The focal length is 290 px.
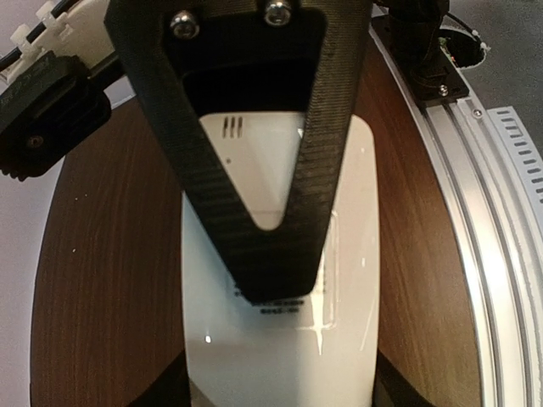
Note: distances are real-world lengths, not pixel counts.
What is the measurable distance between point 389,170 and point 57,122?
0.270m

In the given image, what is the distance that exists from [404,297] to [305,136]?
0.684 feet

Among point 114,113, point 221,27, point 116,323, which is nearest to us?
point 221,27

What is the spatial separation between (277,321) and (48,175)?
2.416ft

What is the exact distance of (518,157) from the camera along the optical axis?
220 millimetres

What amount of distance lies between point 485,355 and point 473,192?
0.149m

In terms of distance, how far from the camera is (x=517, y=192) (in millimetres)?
211

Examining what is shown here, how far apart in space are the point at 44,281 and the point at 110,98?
429mm

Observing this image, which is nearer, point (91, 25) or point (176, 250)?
point (91, 25)

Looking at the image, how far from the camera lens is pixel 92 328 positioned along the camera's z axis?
12.86 inches

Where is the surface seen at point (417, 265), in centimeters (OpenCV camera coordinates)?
(12.1, 4.7, 22.6)

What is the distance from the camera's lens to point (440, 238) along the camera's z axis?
0.746 ft

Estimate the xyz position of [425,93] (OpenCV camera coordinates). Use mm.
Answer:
(166, -134, 274)

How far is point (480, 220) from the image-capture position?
0.218 metres

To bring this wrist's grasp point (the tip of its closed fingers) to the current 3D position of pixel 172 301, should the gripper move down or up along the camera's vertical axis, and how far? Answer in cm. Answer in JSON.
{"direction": "down", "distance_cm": 4.8}

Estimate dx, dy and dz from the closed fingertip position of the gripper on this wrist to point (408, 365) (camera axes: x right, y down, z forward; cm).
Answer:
(10.7, 7.4, 10.4)

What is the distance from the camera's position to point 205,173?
0.202 ft

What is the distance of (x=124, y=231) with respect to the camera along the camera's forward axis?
14.51 inches

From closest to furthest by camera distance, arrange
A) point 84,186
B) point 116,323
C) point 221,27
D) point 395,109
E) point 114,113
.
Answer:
point 221,27, point 395,109, point 116,323, point 84,186, point 114,113

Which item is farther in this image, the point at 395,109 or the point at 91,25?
the point at 395,109

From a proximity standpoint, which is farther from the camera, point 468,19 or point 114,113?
point 114,113

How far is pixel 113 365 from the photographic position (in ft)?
0.957

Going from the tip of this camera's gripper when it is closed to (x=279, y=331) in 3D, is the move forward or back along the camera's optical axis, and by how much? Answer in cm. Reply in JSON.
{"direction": "back", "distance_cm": 2.3}

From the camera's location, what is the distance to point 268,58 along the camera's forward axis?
68 millimetres

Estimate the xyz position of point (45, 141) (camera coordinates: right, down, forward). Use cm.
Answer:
(-9.1, -2.8, 8.4)

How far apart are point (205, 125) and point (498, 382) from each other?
10.91 inches

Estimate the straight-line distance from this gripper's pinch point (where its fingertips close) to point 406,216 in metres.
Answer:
0.199
